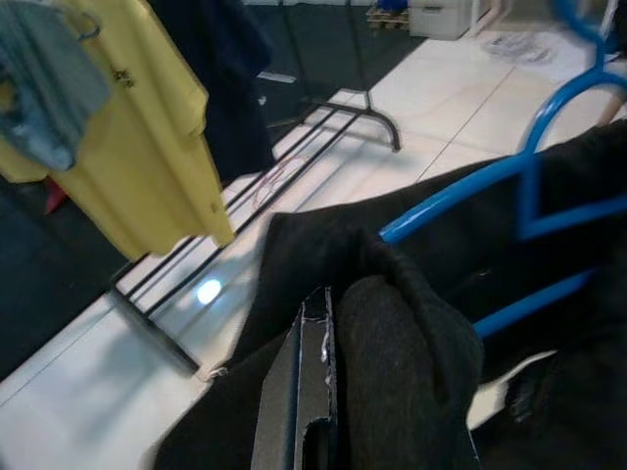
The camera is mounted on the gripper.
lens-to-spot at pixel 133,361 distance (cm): 98.6
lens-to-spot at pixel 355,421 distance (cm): 6.9
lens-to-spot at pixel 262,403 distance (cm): 7.5
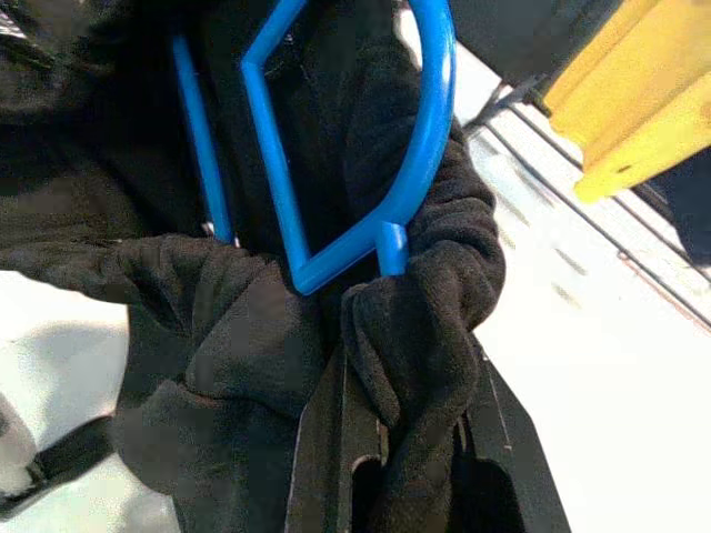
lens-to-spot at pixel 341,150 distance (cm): 12.9
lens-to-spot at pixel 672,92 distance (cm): 64.3
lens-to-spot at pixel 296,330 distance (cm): 11.0
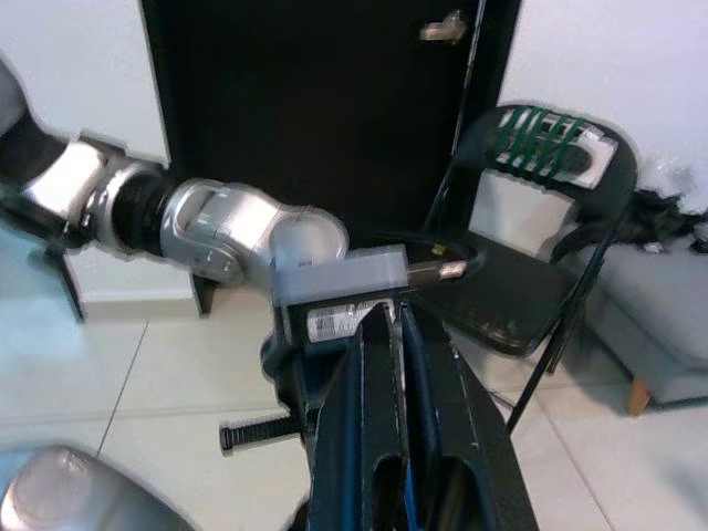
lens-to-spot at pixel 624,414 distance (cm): 108.2
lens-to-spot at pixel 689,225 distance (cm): 109.6
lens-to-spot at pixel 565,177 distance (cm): 89.8
